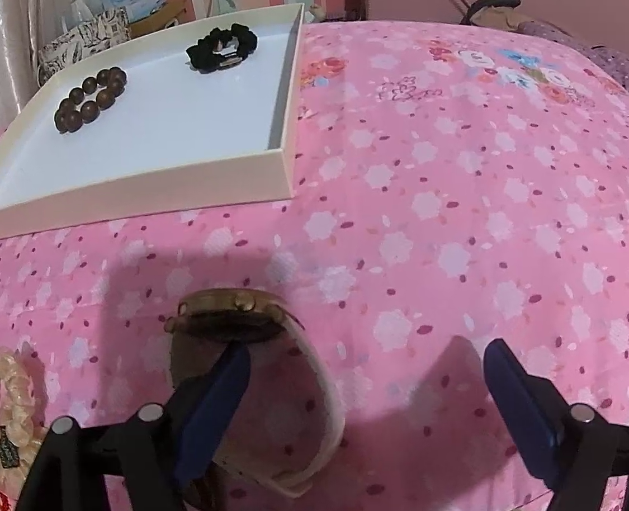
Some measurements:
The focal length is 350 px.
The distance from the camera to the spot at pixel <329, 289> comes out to 14.7 centimeters.
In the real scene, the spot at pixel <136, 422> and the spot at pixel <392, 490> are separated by 8.8 centimeters, point to point.
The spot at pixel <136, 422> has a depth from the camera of 7.0 centimeters.
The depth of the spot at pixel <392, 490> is 10.0 centimeters.
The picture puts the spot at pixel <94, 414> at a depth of 12.5 centimeters.
